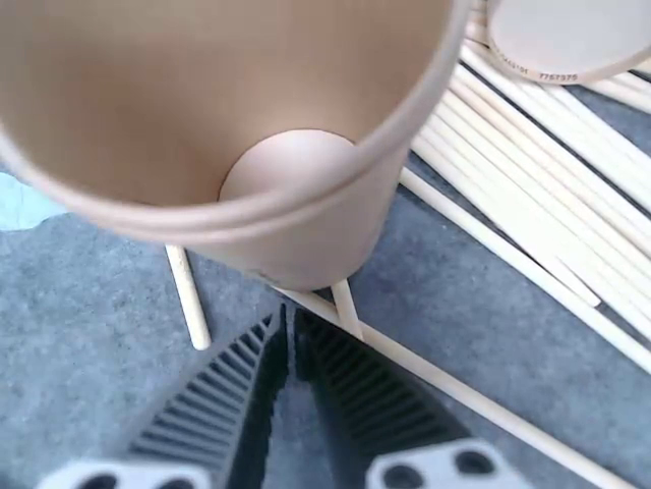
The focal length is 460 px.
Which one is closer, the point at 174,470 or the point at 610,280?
the point at 174,470

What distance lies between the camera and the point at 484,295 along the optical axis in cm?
13.8

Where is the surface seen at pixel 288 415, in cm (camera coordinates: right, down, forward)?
(-0.8, 5.1, 13.6)

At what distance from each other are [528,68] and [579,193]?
0.040m

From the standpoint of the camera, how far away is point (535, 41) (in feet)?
0.464

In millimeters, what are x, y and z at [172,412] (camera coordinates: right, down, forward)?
(-28, 33, 89)

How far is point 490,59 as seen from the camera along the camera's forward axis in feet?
0.471

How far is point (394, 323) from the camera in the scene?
0.447 feet

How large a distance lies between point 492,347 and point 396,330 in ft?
0.094

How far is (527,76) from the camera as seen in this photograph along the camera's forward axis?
14.1cm

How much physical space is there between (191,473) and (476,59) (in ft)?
0.442

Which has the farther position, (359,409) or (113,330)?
(113,330)

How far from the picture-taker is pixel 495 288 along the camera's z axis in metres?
0.138

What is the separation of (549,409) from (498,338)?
0.023 m

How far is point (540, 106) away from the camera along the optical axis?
140mm

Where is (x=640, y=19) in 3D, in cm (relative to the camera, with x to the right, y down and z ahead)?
(10.4, -7.1, 14.6)

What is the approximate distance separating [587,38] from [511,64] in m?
0.027

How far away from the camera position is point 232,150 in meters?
0.145

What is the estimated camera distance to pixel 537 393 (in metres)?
0.133

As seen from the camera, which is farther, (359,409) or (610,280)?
(610,280)

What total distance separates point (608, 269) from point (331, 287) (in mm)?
79
